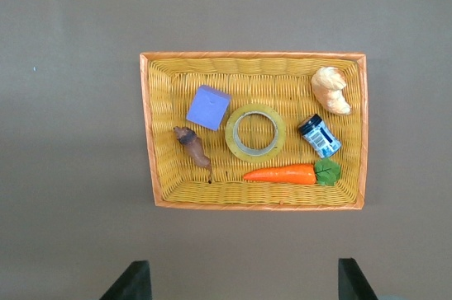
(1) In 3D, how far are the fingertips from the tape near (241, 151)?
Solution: ~44.2 cm
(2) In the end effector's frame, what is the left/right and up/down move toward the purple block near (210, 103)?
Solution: 8.4 cm to the left / 9.1 cm up
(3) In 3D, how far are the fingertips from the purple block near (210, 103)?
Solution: ~43.5 cm
